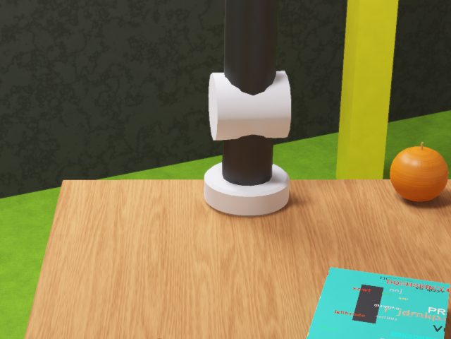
Q1. Please tell me the depth of the point at [92, 133] as seen from the camera.
A1. about 356.9 centimetres

Q2. Looking at this photo, what's the depth of the point at [354, 331]?
A2. about 104.1 centimetres

Q3. Which of these is closer to the viewer: the point at [328, 314] or the point at [242, 16]?
A3. the point at [328, 314]

